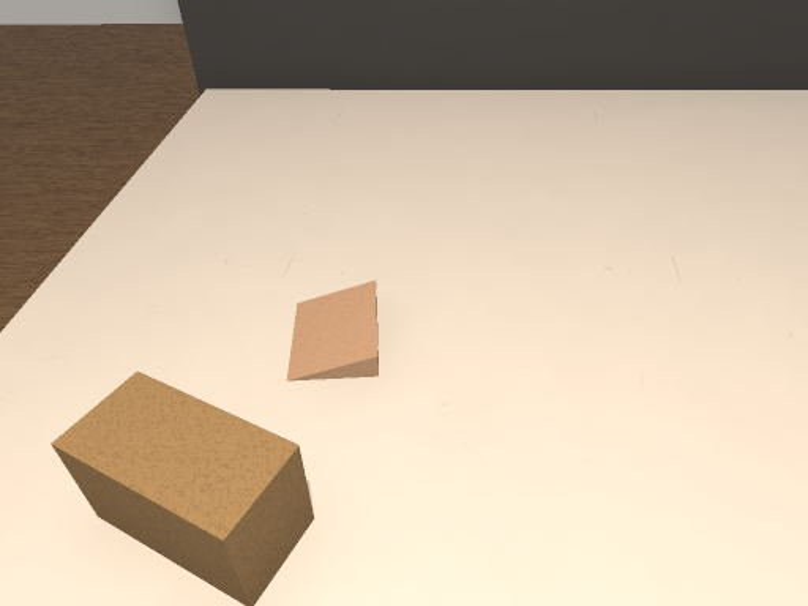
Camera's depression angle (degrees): 40
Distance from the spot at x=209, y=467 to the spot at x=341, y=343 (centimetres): 16.7
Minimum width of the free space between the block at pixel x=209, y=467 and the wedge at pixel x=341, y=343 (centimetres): 8.1
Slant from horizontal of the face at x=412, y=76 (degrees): 90
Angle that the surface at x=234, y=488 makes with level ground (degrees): 0
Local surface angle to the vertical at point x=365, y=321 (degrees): 73
